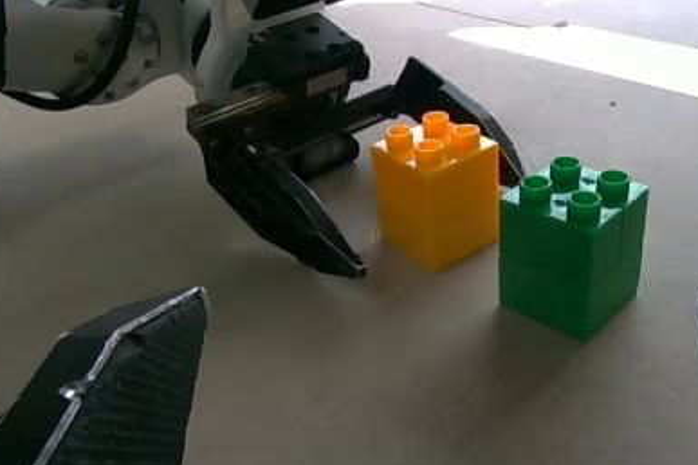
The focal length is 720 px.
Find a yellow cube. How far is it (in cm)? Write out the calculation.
Position in the image: (435, 166)
Edge pixels: (429, 112), (448, 266)
Apparent size = sqrt((448 - 429)^2 + (266 - 112)^2) = 155 px
Real size: about 5.6 cm
Depth = focal length * real size / apparent size = 720 * 5.6 / 155 = 26.0 cm
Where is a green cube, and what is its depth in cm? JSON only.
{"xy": [572, 218], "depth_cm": 20.1}
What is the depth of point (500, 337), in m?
0.226
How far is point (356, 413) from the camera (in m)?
0.205
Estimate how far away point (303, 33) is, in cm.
28.8
